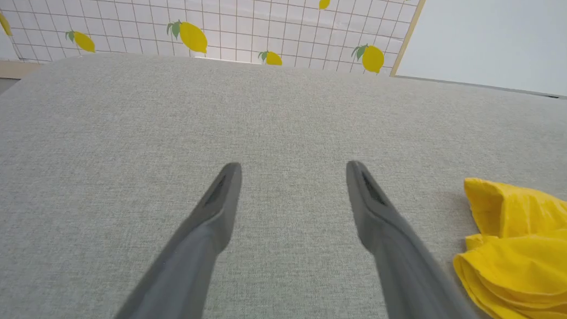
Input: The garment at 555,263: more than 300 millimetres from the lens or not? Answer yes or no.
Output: no
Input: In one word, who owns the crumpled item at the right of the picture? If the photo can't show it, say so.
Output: Unknown
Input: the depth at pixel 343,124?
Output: 278 millimetres
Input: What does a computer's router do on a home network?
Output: It passes data between the home's devices and the internet.
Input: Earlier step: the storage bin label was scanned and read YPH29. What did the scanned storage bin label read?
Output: YPH29
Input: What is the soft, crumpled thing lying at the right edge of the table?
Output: A yellow cloth
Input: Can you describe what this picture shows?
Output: Two dark gripper fingers reach over a grey surface with a yellow cloth at the right and a lemon-patterned panel along the back.
